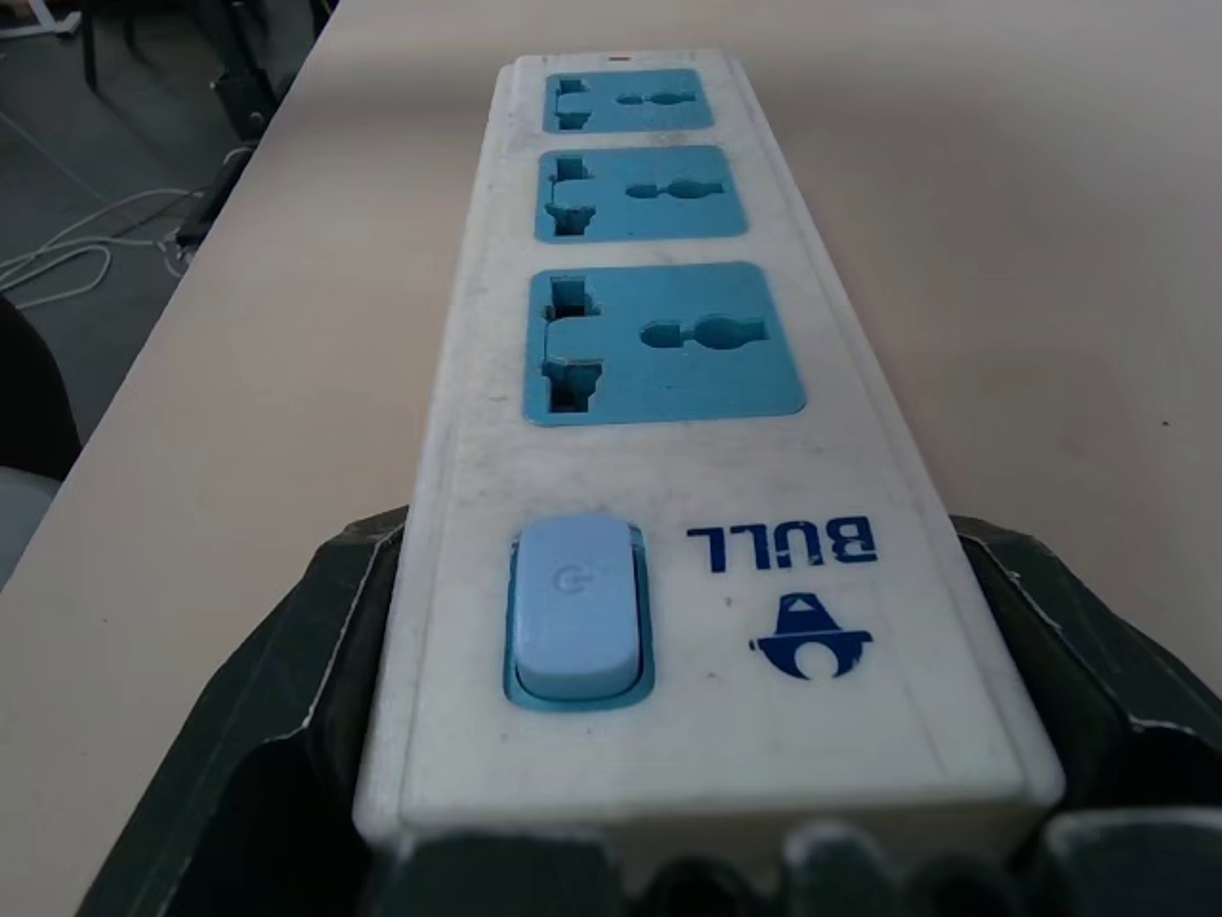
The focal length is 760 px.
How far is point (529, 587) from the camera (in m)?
0.066
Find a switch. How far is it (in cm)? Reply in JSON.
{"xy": [571, 610], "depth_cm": 6.5}
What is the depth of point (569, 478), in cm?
7.7
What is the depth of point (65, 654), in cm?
10.8
